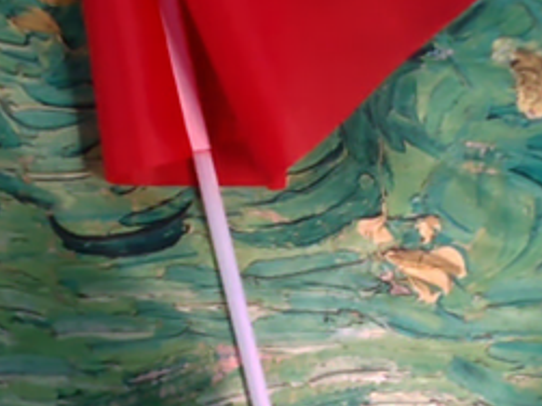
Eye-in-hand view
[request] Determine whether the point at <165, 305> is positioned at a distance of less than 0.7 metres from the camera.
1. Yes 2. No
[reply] 1
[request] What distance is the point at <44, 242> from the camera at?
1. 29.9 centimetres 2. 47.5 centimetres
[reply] 1
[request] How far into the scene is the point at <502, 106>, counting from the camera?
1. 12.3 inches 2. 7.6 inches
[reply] 1
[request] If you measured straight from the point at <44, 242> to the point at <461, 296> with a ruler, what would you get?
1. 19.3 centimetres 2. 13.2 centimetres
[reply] 2
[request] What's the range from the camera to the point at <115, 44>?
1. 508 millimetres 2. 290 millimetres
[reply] 2
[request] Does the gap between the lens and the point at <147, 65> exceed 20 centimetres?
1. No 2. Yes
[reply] 2
